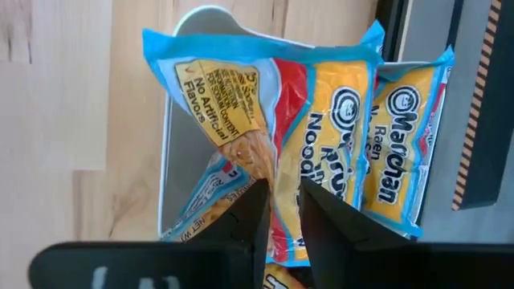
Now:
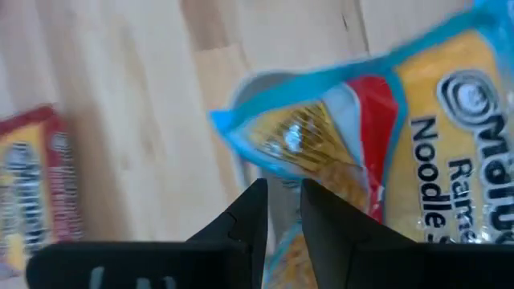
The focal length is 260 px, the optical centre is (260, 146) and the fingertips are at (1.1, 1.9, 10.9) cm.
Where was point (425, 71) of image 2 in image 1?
[331, 77]
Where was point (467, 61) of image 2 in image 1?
[354, 82]
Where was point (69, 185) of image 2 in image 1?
out of view
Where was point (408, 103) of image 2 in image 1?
[313, 98]
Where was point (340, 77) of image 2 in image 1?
[273, 52]
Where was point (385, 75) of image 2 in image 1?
[307, 68]
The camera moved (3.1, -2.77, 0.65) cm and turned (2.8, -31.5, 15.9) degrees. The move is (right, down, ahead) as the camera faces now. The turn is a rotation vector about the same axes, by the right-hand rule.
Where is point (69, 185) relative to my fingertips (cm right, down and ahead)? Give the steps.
In image 1: out of view, so can't triangulate
Depth by eye ~ 21.2 cm
Right of the camera ~ -15.8 cm
Down from the camera ~ 3.2 cm
Offset = (right, down, depth) - fingertips = (-15.8, 3.2, 21.2) - (1.1, 1.9, 10.9) = (-16.9, 1.3, 10.3) cm
Is that point where the fingertips would close? no
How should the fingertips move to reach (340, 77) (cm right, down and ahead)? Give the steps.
In image 1: (273, 52)
Lens distortion: small
Corrected for the turn = (273, 52) rotated by (-2.8, 31.5, -15.9) degrees = (401, 30)
Shift in x = 401 - 340 = 61 px
Pixels from centre = 401 - 260 = 141 px
Depth = (focal length * move right - pixels from centre * move ahead) / shift = (260 * 3.1 - 141 * 0.65) / 61 = (806 - 91.65) / 61 = 714.35 / 61 = 11.7 cm
Right of the camera = (x - centre x) * depth / focal length = (340 - 260) * 11.7 / 260 = 3.6 cm
Down from the camera = (y - centre y) * depth / focal length = (77 - 146) * 11.7 / 260 = -3.1 cm
Offset = (right, down, depth) - fingertips = (3.6, -3.1, 11.7) - (1.1, 1.9, 10.9) = (2.5, -5.0, 0.8) cm
Is that point where the fingertips would close? no
